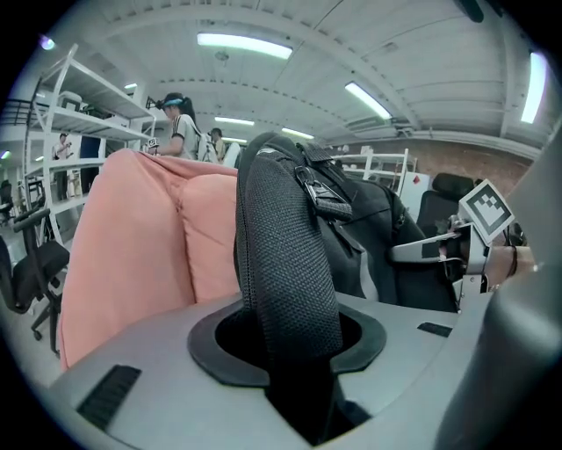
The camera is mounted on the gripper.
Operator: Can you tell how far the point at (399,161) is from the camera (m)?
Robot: Approx. 2.449 m.
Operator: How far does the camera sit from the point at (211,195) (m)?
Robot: Approx. 0.180 m.
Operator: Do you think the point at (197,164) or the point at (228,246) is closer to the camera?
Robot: The point at (228,246).
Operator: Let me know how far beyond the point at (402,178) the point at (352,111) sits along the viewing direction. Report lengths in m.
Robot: Approx. 0.345 m.
